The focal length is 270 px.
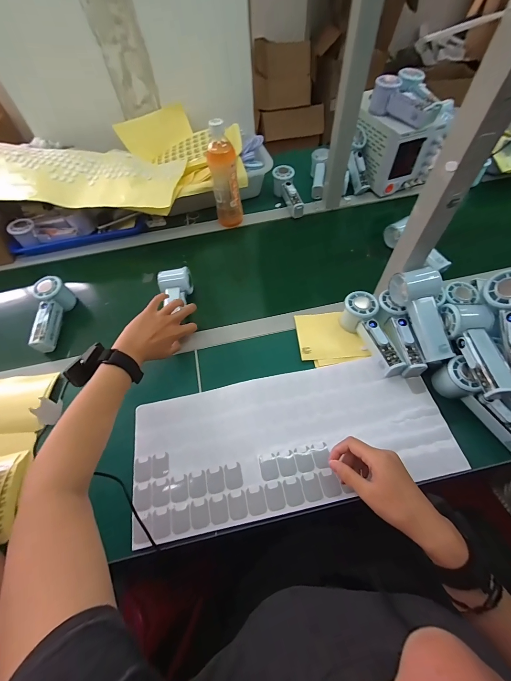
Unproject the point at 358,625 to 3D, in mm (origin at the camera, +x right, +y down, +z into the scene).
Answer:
(91, 252, 242)

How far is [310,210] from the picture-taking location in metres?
0.720

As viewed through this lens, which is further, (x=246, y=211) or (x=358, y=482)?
(x=246, y=211)

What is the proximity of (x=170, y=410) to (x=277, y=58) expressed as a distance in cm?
243.7

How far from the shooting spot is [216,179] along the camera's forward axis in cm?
61.0

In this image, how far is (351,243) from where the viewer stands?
31.30 inches

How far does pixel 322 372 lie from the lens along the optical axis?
46.5 cm

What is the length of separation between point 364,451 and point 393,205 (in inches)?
24.11

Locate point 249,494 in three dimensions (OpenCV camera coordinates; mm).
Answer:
(-8, 215, 383)

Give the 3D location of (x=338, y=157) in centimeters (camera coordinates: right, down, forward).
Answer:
(18.7, -41.1, 61.4)

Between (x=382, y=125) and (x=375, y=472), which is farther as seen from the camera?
(x=382, y=125)

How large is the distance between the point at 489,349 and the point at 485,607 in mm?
303

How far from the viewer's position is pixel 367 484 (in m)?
0.325

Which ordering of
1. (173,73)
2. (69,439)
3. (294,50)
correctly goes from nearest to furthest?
1. (69,439)
2. (173,73)
3. (294,50)

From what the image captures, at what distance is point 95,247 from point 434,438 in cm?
83.4

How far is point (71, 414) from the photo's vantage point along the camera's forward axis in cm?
32.7

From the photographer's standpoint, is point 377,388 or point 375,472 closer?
point 375,472

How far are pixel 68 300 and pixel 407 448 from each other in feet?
2.296

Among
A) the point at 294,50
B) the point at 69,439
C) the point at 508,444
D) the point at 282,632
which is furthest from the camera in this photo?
the point at 294,50

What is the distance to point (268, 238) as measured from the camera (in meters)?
0.969

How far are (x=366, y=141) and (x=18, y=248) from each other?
0.910 metres

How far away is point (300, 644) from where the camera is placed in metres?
0.230

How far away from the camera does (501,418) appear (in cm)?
39.8
